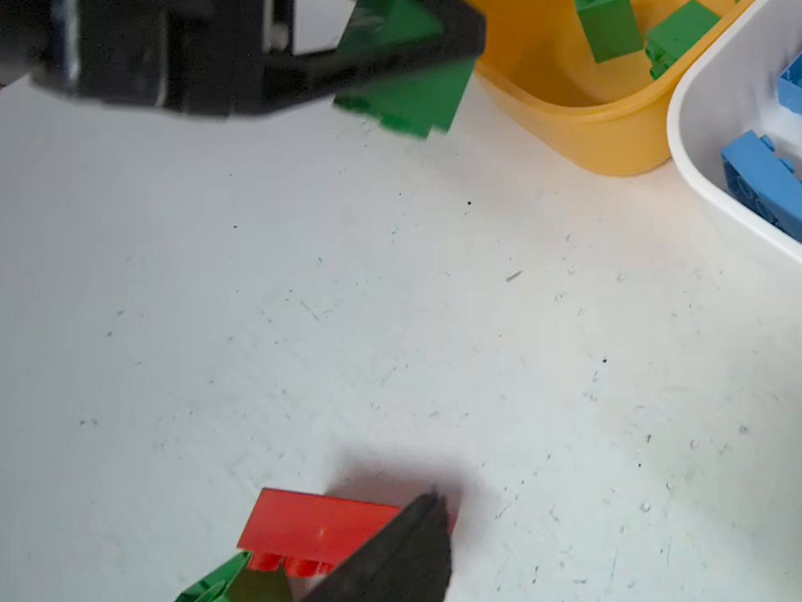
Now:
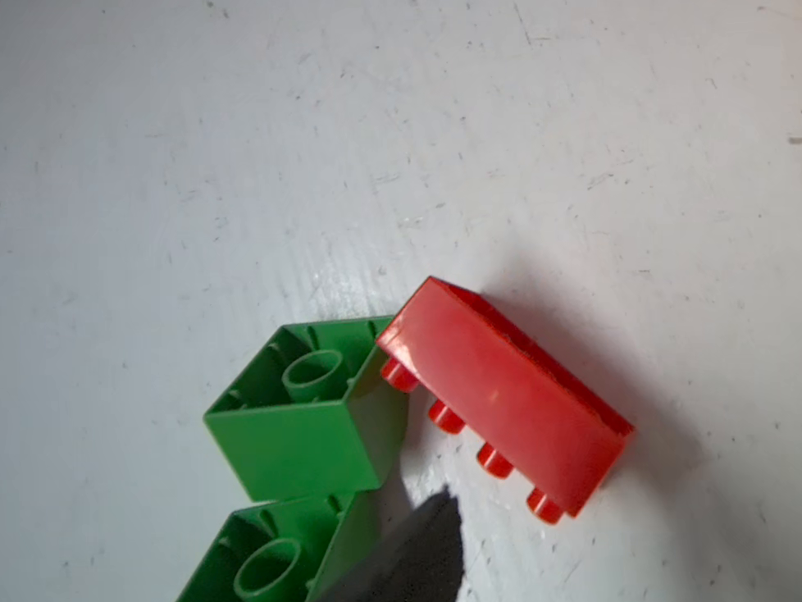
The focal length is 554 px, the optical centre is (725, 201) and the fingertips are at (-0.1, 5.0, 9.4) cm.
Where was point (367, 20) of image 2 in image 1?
[200, 369]
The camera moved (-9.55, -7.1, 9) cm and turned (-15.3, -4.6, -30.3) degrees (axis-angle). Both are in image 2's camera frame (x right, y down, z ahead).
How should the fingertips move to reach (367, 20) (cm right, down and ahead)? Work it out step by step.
In image 1: (200, 369)
Lens distortion: small
With the camera's turn undone = (200, 369) rotated by (15.3, 4.6, 30.3) degrees = (293, -42)
Disparity in x = 293 - 367 = -74 px
Pixels from centre = 293 - 725 = -432 px
Depth = (focal length * move right - pixels from centre * move ahead) / disparity = (554 * (-9.55) - (-432) * 9) / (-74) = (-5290.7 - (-3888)) / (-74) = -1402.7 / (-74) = 19.0 cm
Right of the camera ≈ -12.4 cm
Down from the camera ≈ -5.8 cm
Offset = (right, down, depth) - fingertips = (-12.4, -5.8, 19.0) - (-0.1, 5.0, 9.4) = (-12.3, -10.8, 9.6) cm
Would the fingertips close on that exact spot? no
